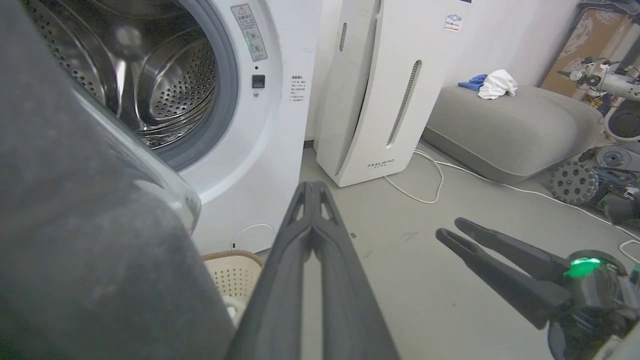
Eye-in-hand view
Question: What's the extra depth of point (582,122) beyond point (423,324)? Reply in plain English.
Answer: It's 0.588 meters deeper.

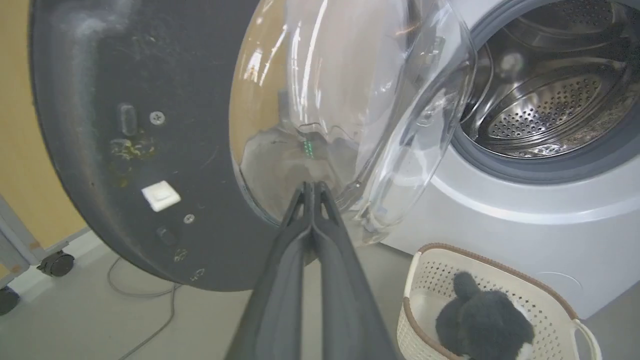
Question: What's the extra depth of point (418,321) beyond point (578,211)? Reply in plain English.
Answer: It's 0.109 meters deeper.

